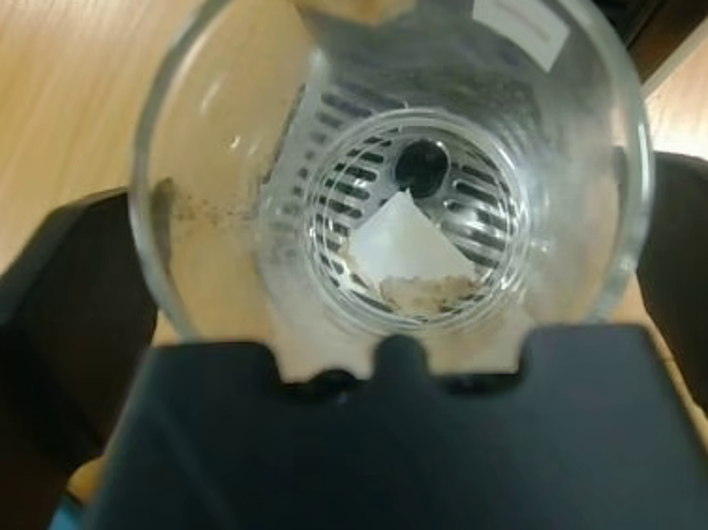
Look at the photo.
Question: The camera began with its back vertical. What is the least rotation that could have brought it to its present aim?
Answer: 80 deg

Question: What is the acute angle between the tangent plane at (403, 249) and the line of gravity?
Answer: 84 deg

